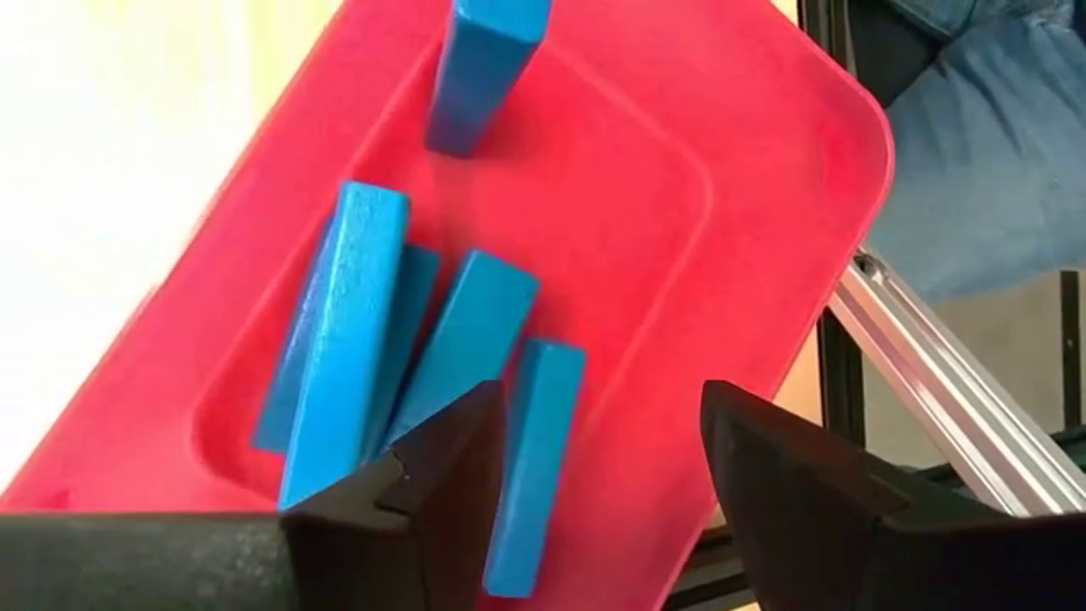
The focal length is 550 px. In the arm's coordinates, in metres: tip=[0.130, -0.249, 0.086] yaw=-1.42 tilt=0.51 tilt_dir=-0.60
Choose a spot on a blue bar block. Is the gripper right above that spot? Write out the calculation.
Blue bar block: at (552, 365)
Going straight down, the gripper lands at: (519, 380)
Gap right in the image ≈ 0.010 m
Gap up in the image ≈ 0.004 m
Image right, in the arm's axes = (cos(yaw), sin(yaw)) = (cos(-1.42), sin(-1.42)) = (0.150, -0.989)
Image up, in the arm's axes = (-sin(yaw), cos(yaw)) = (0.989, 0.150)
Move = gap right × image right + gap up × image up = 0.010 × (0.150, -0.989) + 0.004 × (0.989, 0.150) = (0.005, -0.009) m
Goal = tip + move = (0.130, -0.249) + (0.005, -0.009) = (0.135, -0.258) m
Distance to move = √(0.005² + (-0.009)²) = 0.010 m
Lined up (within 0.02 m)? 0.010 < 0.02, so yes
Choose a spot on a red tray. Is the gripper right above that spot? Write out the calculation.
Red tray: at (672, 184)
Going straight down, the gripper lands at: (519, 380)
Gap right in the image ≈ 0.062 m
Gap up in the image ≈ 0.065 m
Image right, in the arm's axes = (cos(yaw), sin(yaw)) = (cos(-1.42), sin(-1.42)) = (0.150, -0.989)
Image up, in the arm's axes = (-sin(yaw), cos(yaw)) = (0.989, 0.150)
Move = gap right × image right + gap up × image up = 0.062 × (0.150, -0.989) + 0.065 × (0.989, 0.150) = (0.074, -0.052) m
Goal = tip + move = (0.130, -0.249) + (0.074, -0.052) = (0.204, -0.301) m
Distance to move = √(0.074² + (-0.052)²) = 0.090 m
Lined up (within 0.02 m)? 0.090 ≥ 0.02, so no
